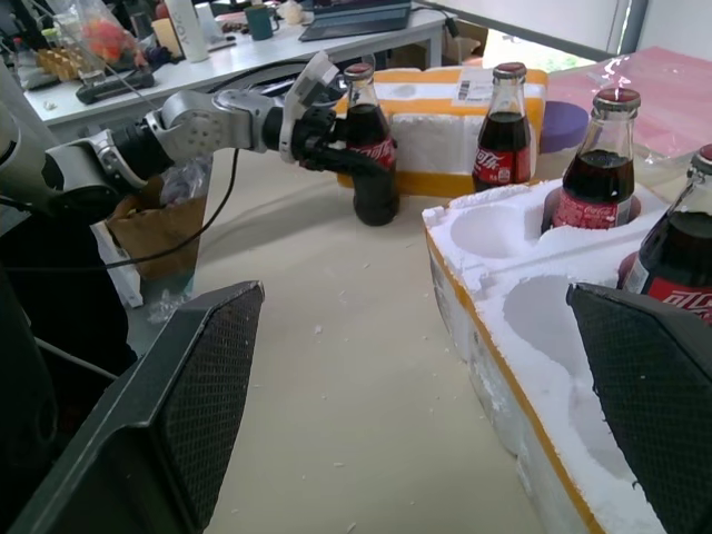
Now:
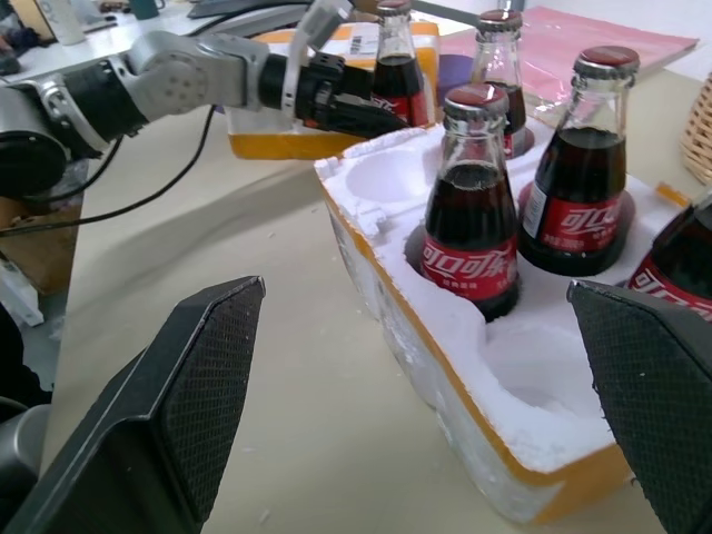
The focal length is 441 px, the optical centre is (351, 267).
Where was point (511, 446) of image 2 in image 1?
[596, 513]
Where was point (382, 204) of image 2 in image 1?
[484, 259]
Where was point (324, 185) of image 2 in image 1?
[429, 233]
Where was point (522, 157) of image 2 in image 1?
[626, 226]
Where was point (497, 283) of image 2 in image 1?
hidden
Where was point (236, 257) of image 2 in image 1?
[335, 282]
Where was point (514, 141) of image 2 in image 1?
[619, 210]
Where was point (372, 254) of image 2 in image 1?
[472, 307]
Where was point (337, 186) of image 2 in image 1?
[442, 236]
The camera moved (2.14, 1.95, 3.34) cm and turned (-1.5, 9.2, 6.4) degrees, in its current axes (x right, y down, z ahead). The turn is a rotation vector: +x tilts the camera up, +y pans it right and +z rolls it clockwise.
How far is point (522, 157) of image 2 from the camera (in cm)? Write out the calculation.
Same point in image 1: (626, 226)
Lens distortion: small
Without the rotation = (626, 226) rotated by (1.5, -9.2, -6.4) degrees = (531, 194)
Disparity in y = 194 - 157 = 37 px
Pixels from centre = 194 - 267 = -73 px
Depth = (focal length * move down - pixels from centre * move ahead) / disparity = (441 * 1.95 - (-73) * 3.34) / 37 = (859.95 - (-243.82)) / 37 = 1103.77 / 37 = 29.8 cm
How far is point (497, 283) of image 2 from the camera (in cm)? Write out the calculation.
Same point in image 1: hidden, so can't triangulate
Depth by eye ≈ 23.2 cm
